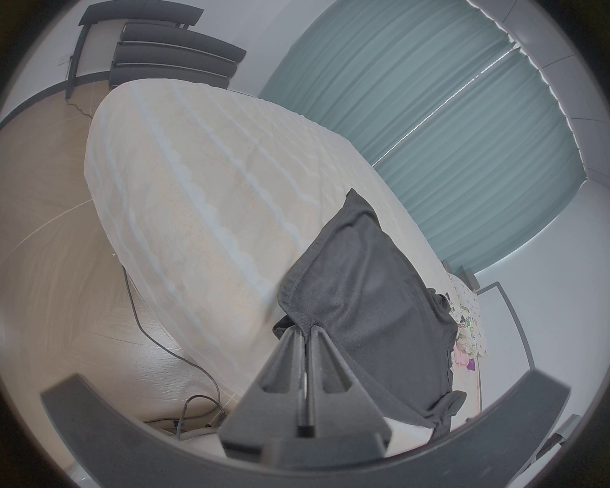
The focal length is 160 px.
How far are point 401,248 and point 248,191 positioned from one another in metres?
0.48

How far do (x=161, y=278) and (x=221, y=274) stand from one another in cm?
6.7

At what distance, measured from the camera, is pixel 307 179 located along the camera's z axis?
29.2cm

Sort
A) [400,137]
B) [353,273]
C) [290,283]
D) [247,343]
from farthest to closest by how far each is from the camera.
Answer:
1. [400,137]
2. [353,273]
3. [290,283]
4. [247,343]

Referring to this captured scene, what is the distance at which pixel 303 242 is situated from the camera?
0.646 ft

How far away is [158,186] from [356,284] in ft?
0.78

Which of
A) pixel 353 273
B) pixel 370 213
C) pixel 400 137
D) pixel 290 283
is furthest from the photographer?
pixel 400 137

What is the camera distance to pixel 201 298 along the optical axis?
11.8 centimetres

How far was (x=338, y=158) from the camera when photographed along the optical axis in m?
0.56

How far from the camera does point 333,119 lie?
147.4 cm

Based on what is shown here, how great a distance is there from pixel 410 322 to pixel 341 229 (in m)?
0.20

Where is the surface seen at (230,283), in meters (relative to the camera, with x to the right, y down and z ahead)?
(-0.060, 0.032, 0.126)

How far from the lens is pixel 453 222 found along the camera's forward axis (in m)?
1.32

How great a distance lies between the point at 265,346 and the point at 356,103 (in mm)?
1971

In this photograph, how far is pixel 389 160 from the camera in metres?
1.39

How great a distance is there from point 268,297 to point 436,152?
72.36 inches

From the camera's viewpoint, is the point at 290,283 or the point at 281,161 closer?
the point at 290,283

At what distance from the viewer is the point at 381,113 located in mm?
1231

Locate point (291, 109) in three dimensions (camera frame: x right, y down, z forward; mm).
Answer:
(-148, -1601, 1621)

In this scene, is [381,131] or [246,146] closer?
[246,146]

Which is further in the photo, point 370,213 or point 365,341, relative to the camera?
point 370,213

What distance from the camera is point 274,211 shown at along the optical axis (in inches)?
7.65

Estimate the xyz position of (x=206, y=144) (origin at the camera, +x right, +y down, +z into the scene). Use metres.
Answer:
(-0.127, -0.129, 0.175)
